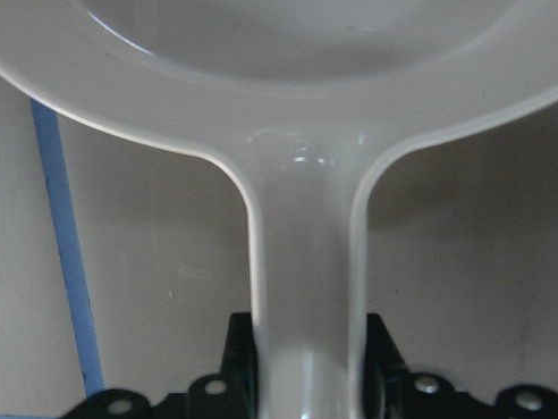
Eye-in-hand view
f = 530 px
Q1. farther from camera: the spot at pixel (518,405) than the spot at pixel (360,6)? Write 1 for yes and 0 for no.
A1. 0

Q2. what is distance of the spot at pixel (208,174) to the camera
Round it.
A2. About 21 cm.

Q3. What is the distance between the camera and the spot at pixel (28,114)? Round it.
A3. Depth: 21 cm.

